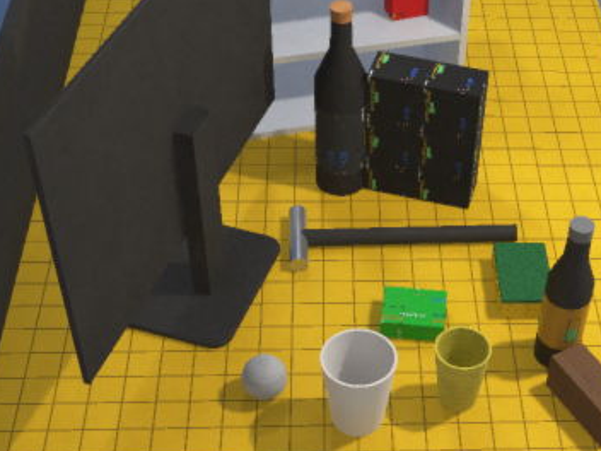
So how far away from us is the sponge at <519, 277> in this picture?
155 cm
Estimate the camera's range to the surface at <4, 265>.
180 cm
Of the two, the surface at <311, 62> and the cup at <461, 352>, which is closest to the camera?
The cup at <461, 352>
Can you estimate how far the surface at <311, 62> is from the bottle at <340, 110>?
36 cm
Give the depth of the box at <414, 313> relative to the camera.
152 cm
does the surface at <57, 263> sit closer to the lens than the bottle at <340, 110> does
Yes
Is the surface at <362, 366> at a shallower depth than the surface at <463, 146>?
Yes
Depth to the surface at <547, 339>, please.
145 cm
